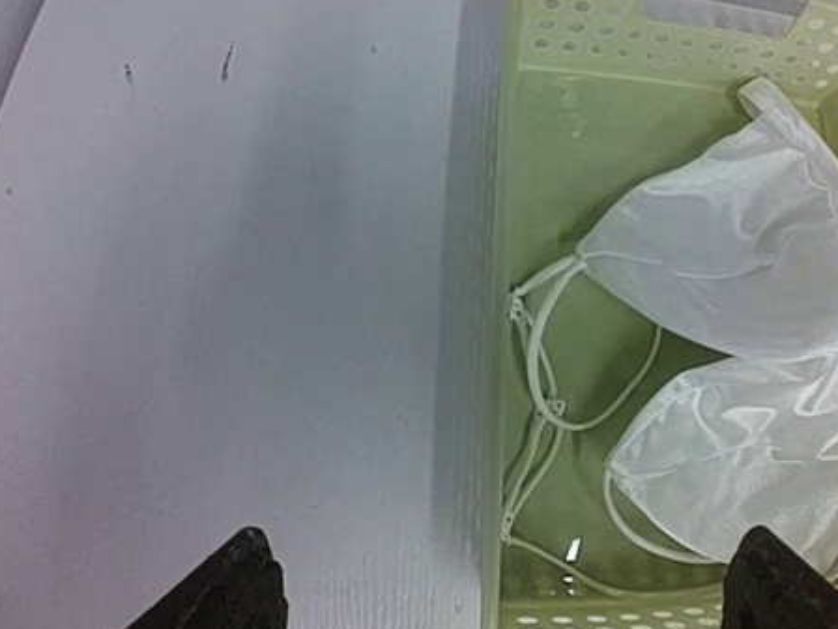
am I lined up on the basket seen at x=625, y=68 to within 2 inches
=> No
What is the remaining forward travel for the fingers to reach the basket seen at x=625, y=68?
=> 10.6 inches
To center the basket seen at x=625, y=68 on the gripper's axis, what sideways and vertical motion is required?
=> Right: 2.4 inches, then up: 1.2 inches
